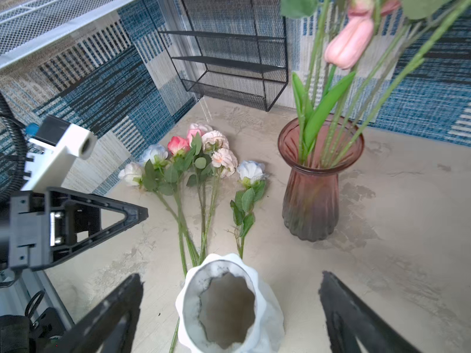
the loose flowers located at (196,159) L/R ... left
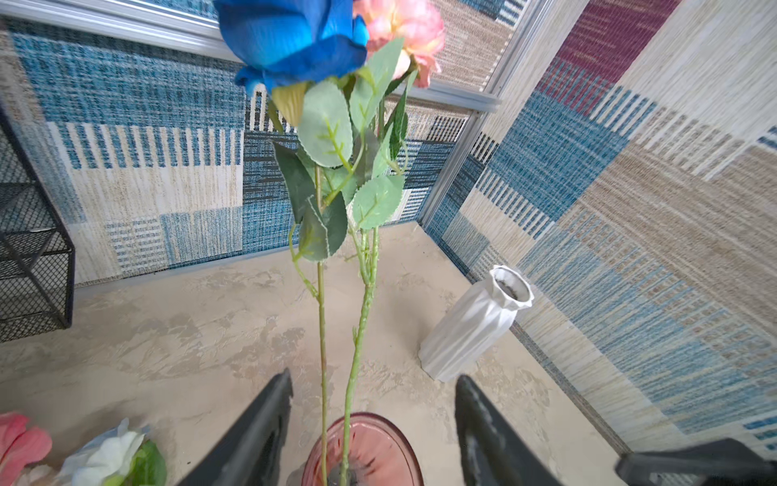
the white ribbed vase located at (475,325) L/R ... right
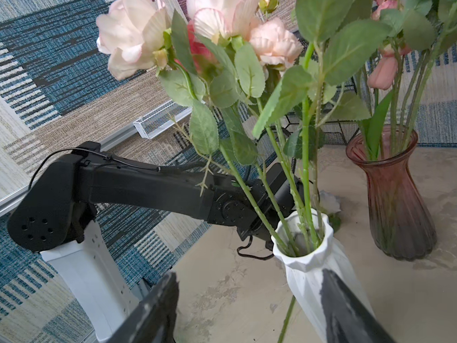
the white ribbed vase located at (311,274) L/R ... right
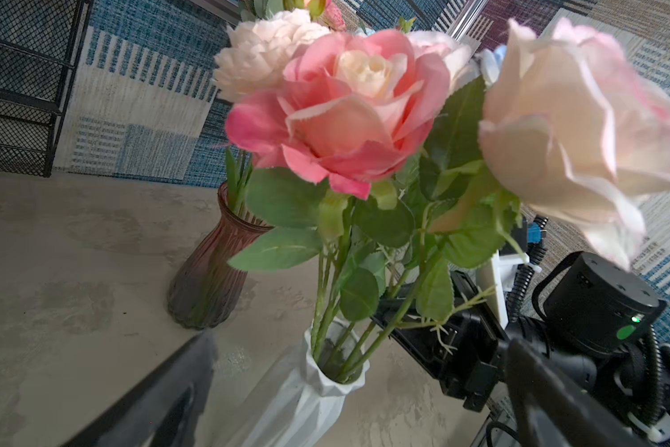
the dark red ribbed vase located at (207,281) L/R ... left
